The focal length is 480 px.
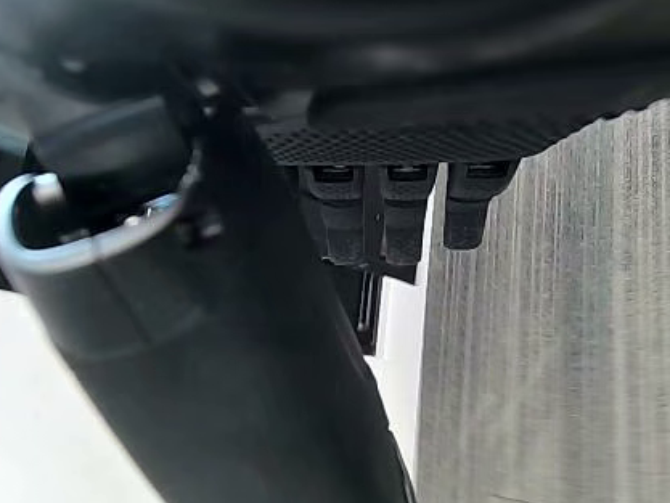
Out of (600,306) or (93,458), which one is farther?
(600,306)

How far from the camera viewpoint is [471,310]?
79.3 centimetres

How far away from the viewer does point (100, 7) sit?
1.91 inches

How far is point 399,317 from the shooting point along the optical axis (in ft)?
2.71

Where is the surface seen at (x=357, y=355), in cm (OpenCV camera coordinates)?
(0.3, 1.4, 6.4)

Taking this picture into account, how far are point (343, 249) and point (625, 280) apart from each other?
1.953ft

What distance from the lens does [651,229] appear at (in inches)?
23.80

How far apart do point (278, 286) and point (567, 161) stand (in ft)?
2.57

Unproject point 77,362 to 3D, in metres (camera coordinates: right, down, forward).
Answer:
(-0.025, 0.011, 0.050)

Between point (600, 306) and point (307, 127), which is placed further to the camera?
point (600, 306)

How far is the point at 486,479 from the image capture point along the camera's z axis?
0.69 meters

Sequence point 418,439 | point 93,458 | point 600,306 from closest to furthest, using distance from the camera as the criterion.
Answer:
point 93,458 < point 600,306 < point 418,439

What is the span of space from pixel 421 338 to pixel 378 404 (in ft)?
2.65

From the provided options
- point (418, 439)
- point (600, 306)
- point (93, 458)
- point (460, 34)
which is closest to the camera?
point (460, 34)

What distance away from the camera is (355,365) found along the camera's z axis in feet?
0.20

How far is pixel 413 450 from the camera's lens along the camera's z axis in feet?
2.60

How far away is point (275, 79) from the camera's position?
5.7cm

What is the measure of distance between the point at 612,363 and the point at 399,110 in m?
0.66

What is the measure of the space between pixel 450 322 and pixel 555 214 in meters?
0.24

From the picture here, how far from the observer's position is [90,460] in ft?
1.68

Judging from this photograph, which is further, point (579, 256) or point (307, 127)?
point (579, 256)

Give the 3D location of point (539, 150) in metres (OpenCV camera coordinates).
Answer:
(0.035, -0.017, 0.084)

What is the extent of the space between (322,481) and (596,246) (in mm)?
704
